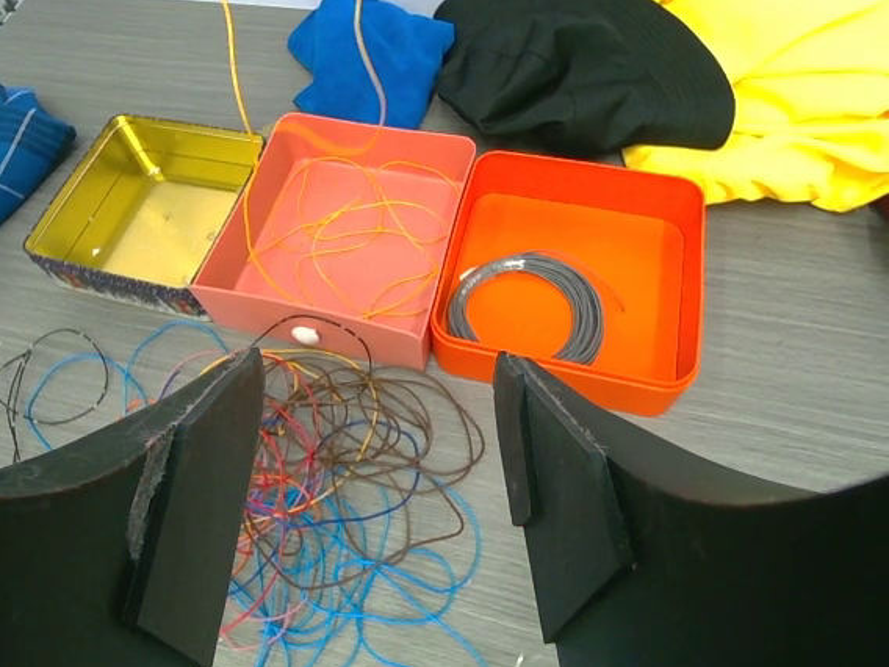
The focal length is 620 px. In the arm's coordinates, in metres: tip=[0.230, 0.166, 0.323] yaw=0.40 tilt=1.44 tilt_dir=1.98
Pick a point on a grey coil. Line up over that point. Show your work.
Grey coil: pixel (581, 349)
Spot straight below the gripper: (444, 570)
Error right in the image ≈ 0.112 m
Error up in the image ≈ 0.151 m
Image right, in the arm's axes = (cos(yaw), sin(yaw)) = (cos(0.40), sin(0.40)) = (0.921, 0.389)
Image up, in the arm's axes = (-sin(yaw), cos(yaw)) = (-0.389, 0.921)
Move = error right · image right + error up · image up = 0.112 · (0.921, 0.389) + 0.151 · (-0.389, 0.921) = (0.044, 0.183) m
Goal = tip + move = (0.230, 0.166) + (0.044, 0.183) = (0.274, 0.349) m
Length of the move = √(0.044² + 0.183²) = 0.188 m
Already lined up (within 0.02 m)? 0.188 ≥ 0.02, so no
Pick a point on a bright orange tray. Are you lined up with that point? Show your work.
Bright orange tray: pixel (626, 227)
Spot straight below the gripper: (444, 570)
Error right in the image ≈ 0.170 m
Error up in the image ≈ 0.269 m
Image right, in the arm's axes = (cos(yaw), sin(yaw)) = (cos(0.40), sin(0.40)) = (0.921, 0.389)
Image up, in the arm's axes = (-sin(yaw), cos(yaw)) = (-0.389, 0.921)
Move = error right · image right + error up · image up = 0.170 · (0.921, 0.389) + 0.269 · (-0.389, 0.921) = (0.052, 0.314) m
Goal = tip + move = (0.230, 0.166) + (0.052, 0.314) = (0.282, 0.480) m
Length of the move = √(0.052² + 0.314²) = 0.318 m
Lined up (within 0.02 m)? 0.318 ≥ 0.02, so no
